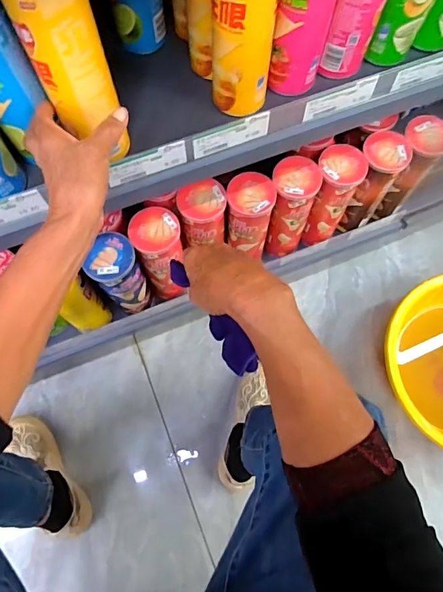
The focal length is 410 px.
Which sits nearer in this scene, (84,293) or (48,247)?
(48,247)

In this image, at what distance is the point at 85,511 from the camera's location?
2.386 feet

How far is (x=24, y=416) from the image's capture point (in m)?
0.78

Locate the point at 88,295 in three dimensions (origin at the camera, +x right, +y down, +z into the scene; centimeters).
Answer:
(-19.9, -0.2, 60.3)

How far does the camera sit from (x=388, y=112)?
559 millimetres

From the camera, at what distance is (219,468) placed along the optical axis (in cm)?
75.5

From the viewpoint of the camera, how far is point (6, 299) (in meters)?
0.30

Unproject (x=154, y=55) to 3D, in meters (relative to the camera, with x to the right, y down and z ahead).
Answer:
(-0.091, -0.324, 0.544)

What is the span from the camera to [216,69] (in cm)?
46.3

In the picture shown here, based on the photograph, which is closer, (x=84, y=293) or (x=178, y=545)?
(x=84, y=293)

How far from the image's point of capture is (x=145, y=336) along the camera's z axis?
83.7 cm

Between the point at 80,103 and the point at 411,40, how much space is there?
0.41 m

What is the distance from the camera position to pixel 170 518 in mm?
759

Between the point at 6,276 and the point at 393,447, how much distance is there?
748 millimetres

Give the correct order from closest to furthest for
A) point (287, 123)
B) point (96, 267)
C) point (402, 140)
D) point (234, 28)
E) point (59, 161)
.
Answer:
point (59, 161) < point (234, 28) < point (287, 123) < point (96, 267) < point (402, 140)

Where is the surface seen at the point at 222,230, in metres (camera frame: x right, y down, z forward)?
(0.001, -0.102, 0.633)

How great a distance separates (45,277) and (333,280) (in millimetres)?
693

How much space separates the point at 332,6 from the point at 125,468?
0.79 m

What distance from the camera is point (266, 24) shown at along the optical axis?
410 mm

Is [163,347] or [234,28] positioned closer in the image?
[234,28]

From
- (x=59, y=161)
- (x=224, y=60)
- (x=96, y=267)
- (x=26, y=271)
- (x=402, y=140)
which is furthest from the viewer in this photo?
(x=402, y=140)

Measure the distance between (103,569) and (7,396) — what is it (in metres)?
0.60

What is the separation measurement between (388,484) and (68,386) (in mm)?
687
